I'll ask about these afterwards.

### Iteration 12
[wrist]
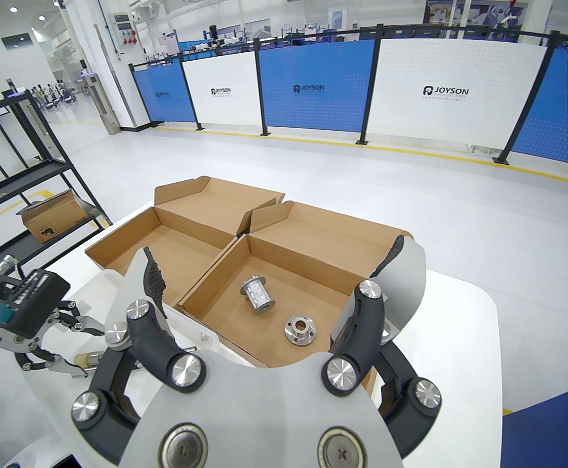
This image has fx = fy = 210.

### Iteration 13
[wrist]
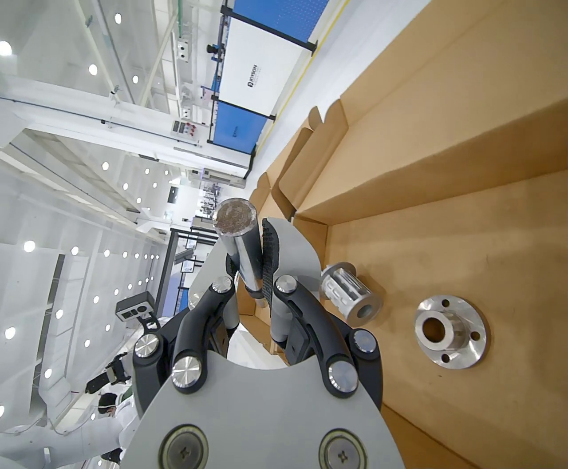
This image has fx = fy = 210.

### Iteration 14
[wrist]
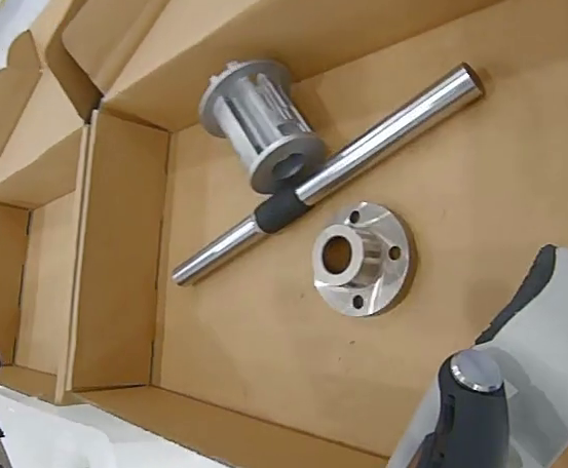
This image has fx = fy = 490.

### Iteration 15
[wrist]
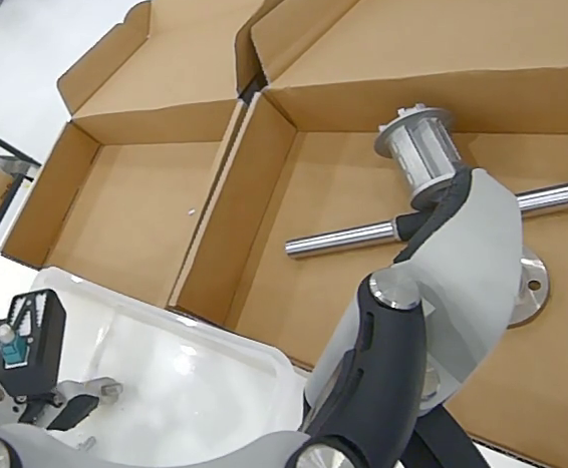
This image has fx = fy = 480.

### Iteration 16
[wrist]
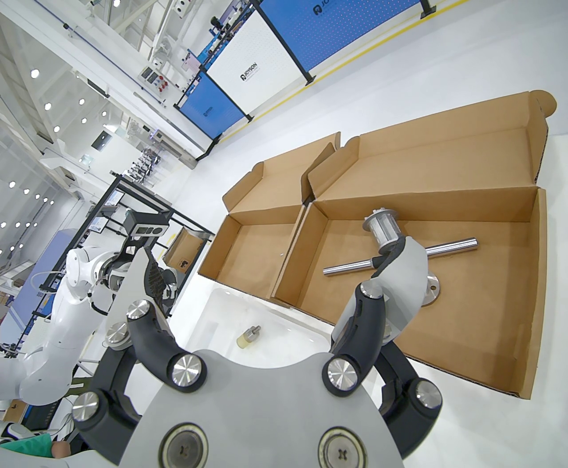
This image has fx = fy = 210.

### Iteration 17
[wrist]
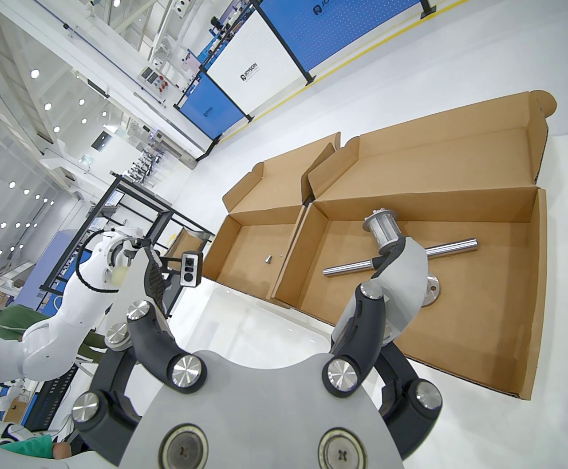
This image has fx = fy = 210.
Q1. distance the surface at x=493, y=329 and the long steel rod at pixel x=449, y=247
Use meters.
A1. Close to 0.1 m.

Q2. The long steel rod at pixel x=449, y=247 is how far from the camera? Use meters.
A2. The depth is 0.3 m.

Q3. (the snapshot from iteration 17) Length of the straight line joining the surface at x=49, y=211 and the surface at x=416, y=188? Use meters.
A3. Around 5.9 m, point to point.

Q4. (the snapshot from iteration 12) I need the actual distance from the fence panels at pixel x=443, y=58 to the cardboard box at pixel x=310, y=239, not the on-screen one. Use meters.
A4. About 2.8 m.

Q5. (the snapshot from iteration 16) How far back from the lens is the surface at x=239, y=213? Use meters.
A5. The surface at x=239, y=213 sits about 0.6 m away.

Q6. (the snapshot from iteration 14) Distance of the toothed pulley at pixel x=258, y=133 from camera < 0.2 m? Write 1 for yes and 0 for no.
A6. 0

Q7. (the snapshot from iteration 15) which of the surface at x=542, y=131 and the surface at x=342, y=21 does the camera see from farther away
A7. The more distant is the surface at x=342, y=21.

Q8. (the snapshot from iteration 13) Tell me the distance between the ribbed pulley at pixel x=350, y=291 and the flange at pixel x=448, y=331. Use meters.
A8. Approximately 0.1 m.

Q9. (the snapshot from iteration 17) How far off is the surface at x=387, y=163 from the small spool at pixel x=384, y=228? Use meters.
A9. Somewhere around 0.2 m.

